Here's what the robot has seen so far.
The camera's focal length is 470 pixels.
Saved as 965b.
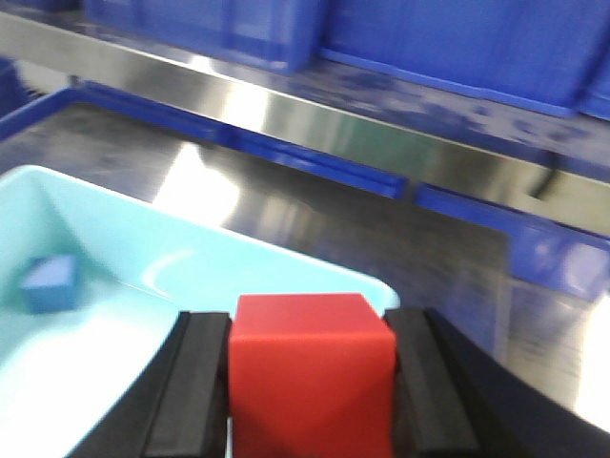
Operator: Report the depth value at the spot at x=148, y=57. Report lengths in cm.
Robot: 58.3
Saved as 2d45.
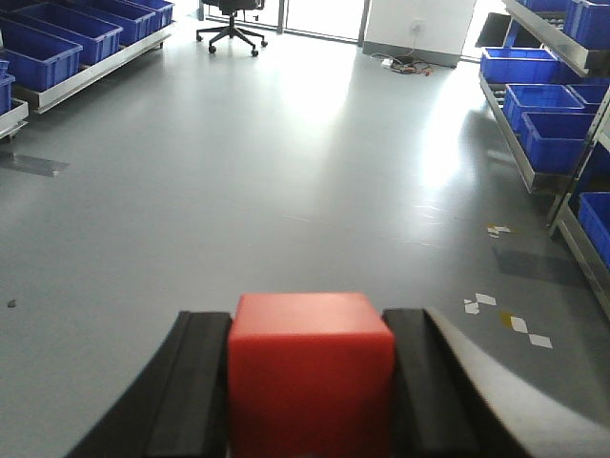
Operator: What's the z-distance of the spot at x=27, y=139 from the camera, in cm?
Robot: 231.8
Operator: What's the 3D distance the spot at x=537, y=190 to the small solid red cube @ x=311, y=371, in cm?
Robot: 231.7
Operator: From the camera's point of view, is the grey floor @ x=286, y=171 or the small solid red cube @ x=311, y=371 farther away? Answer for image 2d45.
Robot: grey floor
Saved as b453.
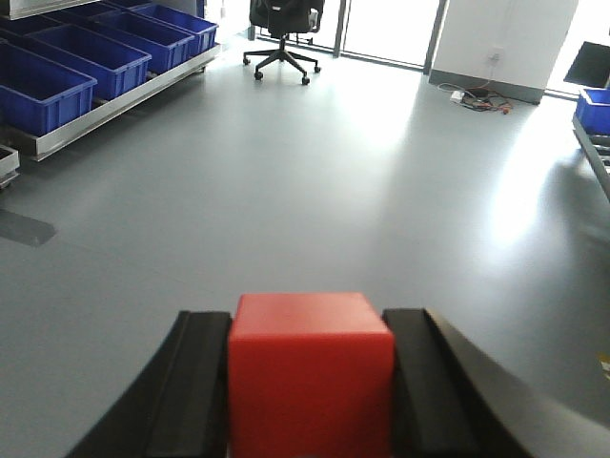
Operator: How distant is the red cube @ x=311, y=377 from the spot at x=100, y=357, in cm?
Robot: 139.6
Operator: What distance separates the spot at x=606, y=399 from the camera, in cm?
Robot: 139.9
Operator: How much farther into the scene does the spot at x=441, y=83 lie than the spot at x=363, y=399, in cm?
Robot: 388.4
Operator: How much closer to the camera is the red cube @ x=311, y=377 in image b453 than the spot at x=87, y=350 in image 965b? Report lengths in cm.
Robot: 29.1
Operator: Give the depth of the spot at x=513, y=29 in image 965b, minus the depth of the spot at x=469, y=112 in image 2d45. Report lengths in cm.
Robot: -285.0
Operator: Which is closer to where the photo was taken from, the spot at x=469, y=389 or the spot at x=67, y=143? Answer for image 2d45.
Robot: spot at x=469, y=389
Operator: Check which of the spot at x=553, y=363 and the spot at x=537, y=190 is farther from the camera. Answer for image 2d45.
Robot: spot at x=537, y=190
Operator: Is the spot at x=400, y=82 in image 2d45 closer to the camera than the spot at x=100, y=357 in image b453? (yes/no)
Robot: No
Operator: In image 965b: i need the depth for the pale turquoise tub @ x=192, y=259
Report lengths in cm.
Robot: 38.3
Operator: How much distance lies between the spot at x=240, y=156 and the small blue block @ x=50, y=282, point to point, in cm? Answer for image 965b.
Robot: 31.2
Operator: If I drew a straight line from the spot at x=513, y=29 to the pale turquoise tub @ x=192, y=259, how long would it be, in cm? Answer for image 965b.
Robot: 47.8
